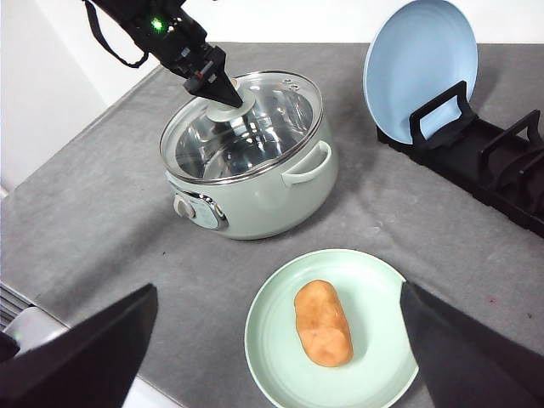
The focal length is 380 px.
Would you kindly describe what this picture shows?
A grey tabletop holds a light-coloured electric pot with a glass lid, a pale green plate with a brown oblong food-like item on it, and a black rack with a blue plate standing in it, while a black robot gripper reaches the pot's lid and dark gripper fingers show at the bottom edges.
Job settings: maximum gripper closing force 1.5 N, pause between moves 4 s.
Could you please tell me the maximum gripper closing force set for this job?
The maximum gripper closing force is 1.5 N.
Which of the two, the green plate at 272,341 or the spot at 97,204, is further from the camera?
the spot at 97,204
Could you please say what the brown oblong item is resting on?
The brown oblong item is on the pale green plate.
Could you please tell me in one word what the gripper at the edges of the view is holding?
Nothing
